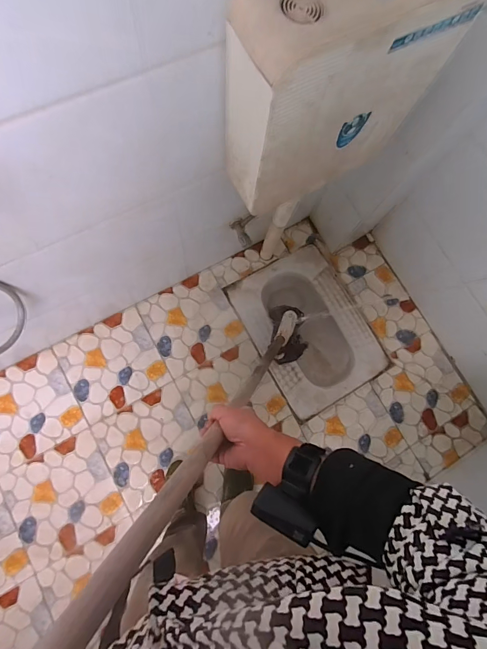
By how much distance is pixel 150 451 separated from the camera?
4.044 feet

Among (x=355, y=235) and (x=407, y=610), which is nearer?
(x=407, y=610)

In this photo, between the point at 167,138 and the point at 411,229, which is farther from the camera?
the point at 411,229

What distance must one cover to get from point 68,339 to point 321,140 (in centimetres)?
105.1

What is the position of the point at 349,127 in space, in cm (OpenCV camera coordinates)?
(18.6, -34.6, 62.1)

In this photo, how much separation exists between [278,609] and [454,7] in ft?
2.223

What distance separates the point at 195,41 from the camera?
47.0 cm

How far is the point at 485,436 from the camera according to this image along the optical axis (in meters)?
1.341

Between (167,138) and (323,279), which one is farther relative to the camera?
(323,279)

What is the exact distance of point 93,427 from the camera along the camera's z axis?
1.233 meters

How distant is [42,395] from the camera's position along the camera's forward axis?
1229mm

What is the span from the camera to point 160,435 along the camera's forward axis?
1.238 meters

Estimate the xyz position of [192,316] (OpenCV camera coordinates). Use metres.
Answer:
(-0.182, -0.033, 1.331)

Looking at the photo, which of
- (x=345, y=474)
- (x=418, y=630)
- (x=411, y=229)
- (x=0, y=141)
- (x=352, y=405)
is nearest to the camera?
(x=418, y=630)

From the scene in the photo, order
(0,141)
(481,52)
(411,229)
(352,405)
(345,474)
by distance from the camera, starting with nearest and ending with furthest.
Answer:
(345,474) → (0,141) → (481,52) → (411,229) → (352,405)

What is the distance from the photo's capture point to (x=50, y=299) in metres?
1.180

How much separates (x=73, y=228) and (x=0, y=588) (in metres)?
1.084

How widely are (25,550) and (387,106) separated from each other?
1.479 metres

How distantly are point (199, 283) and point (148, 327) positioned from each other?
0.795 ft

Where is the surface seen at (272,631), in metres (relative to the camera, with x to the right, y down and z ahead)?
(0.016, 0.168, 0.215)

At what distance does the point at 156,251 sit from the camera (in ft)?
3.553

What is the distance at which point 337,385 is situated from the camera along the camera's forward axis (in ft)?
4.402

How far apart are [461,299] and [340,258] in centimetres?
44.5
